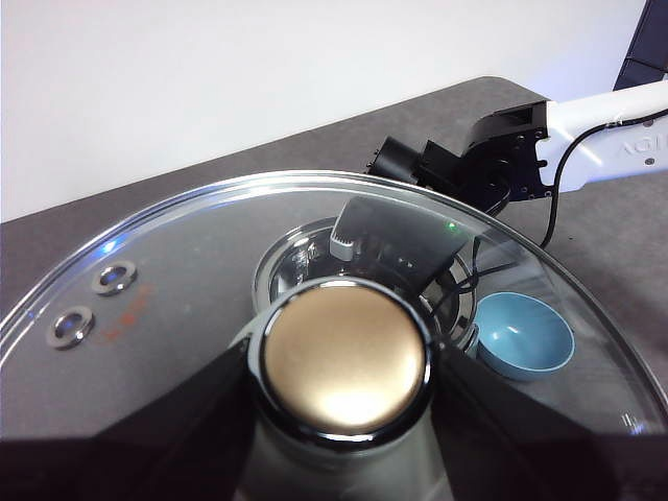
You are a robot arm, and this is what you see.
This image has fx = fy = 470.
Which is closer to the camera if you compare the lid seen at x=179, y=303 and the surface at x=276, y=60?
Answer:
lid seen at x=179, y=303
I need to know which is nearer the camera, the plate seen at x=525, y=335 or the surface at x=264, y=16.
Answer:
plate seen at x=525, y=335
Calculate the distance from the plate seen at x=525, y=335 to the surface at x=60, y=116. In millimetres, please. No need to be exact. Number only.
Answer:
737
